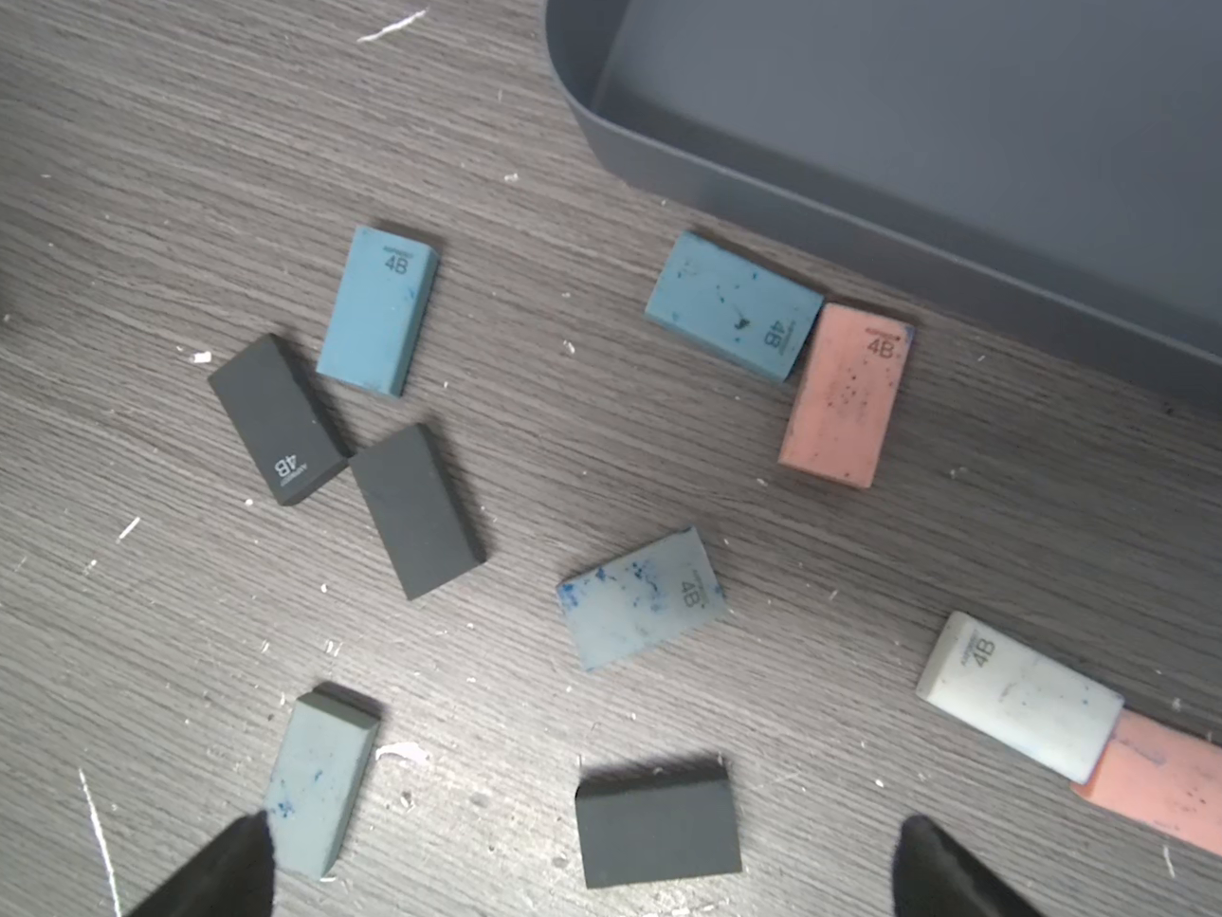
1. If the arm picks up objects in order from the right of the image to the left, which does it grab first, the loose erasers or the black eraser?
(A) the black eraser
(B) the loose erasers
A
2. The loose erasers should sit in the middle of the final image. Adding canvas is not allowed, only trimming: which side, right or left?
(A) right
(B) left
A
